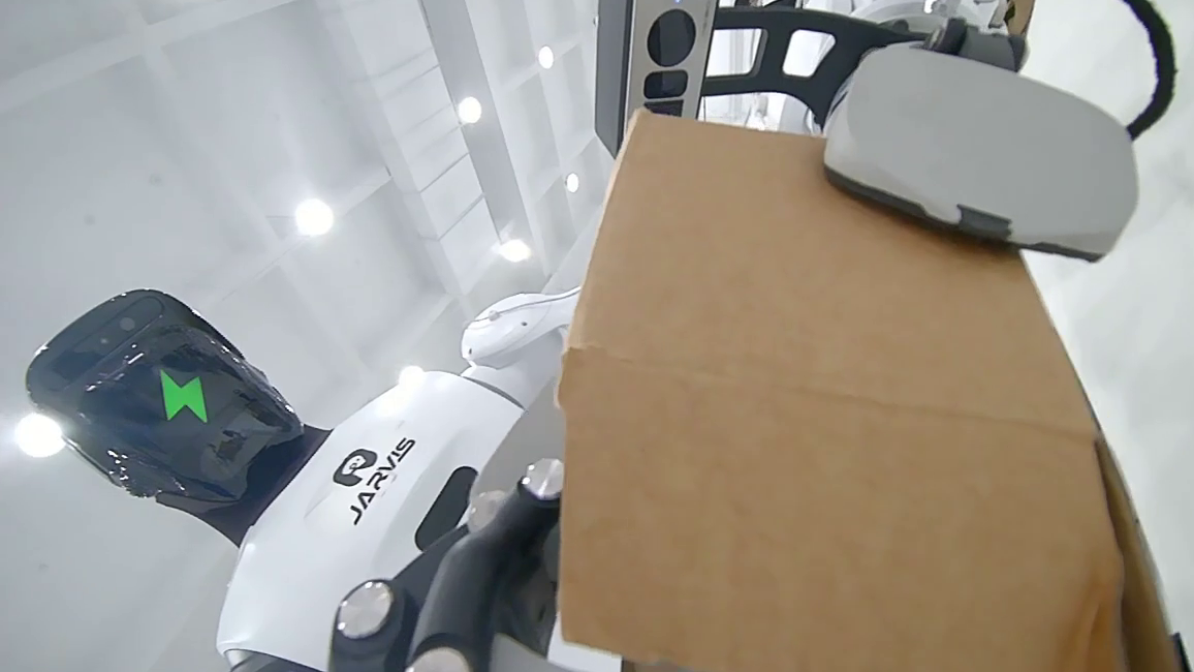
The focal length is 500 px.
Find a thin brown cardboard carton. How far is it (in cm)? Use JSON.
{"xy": [833, 457], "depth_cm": 6.4}
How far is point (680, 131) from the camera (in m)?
0.107
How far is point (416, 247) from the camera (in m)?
4.520
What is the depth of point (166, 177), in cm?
304.1
